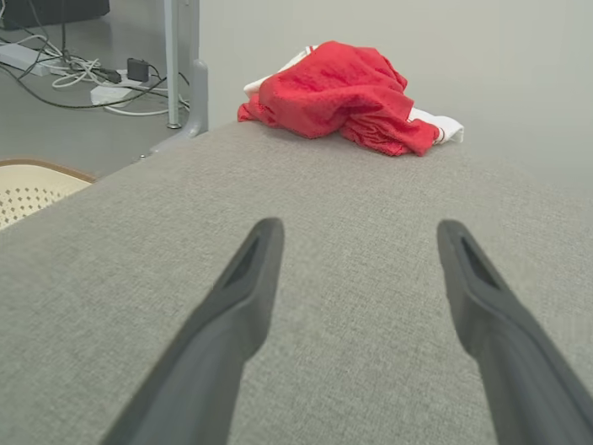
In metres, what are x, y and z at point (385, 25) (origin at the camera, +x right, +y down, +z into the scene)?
(0.159, -0.358, 0.723)

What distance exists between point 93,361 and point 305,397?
0.10 meters

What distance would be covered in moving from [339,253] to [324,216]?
4.2cm

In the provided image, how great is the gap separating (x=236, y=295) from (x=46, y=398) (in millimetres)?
168

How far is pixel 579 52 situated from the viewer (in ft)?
1.89

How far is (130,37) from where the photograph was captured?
1.94m

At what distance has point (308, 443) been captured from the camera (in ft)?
0.60

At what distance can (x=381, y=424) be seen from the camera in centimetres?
18.8

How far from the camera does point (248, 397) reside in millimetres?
200

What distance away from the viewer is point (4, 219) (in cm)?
73.9

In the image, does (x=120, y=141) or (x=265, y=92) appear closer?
(x=265, y=92)

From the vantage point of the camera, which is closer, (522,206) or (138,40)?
(522,206)

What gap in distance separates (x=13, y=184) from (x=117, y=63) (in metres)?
1.10

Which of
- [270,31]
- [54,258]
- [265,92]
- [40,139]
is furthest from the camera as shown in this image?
[40,139]

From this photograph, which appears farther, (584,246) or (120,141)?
(120,141)

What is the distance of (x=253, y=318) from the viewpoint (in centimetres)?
8.4

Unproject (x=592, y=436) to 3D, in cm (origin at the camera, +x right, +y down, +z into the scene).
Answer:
(3.9, 2.9, 5.0)

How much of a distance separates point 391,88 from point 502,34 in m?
0.37

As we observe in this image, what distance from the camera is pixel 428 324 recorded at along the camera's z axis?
22.9 cm

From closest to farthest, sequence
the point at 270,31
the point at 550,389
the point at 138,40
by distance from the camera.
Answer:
the point at 550,389 → the point at 270,31 → the point at 138,40

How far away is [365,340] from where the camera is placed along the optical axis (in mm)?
221

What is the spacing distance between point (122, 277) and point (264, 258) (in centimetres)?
18.8

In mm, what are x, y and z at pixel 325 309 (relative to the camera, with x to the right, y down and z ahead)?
(17, 49, 236)
